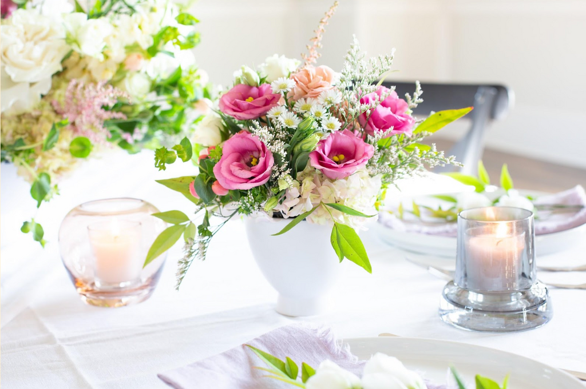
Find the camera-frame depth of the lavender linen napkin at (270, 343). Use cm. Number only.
85.3
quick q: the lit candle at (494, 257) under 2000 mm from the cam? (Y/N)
Y.
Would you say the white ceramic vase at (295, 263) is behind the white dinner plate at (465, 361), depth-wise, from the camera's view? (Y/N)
Y.
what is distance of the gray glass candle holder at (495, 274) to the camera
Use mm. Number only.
951
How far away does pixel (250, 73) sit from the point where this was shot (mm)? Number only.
964
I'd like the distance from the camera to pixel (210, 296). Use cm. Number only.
108.7
